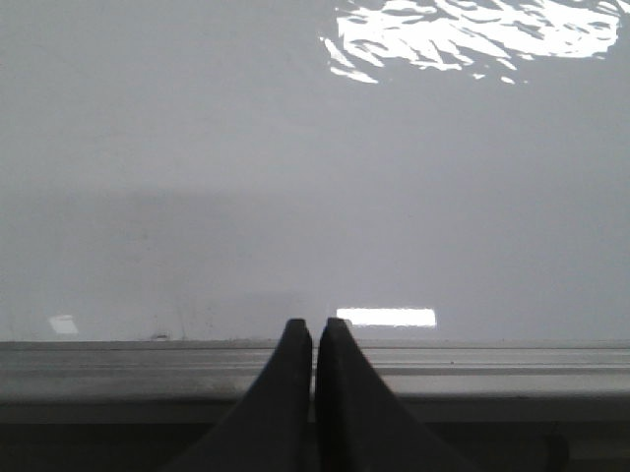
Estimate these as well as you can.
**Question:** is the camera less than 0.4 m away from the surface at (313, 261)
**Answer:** yep

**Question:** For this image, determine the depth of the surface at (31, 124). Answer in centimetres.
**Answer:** 18.5 cm

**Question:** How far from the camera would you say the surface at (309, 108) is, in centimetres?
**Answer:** 18.6 cm

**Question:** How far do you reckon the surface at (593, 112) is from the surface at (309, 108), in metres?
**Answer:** 0.107 m

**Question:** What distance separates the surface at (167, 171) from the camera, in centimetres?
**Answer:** 18.3 cm

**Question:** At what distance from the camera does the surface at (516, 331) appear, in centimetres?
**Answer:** 17.7 cm

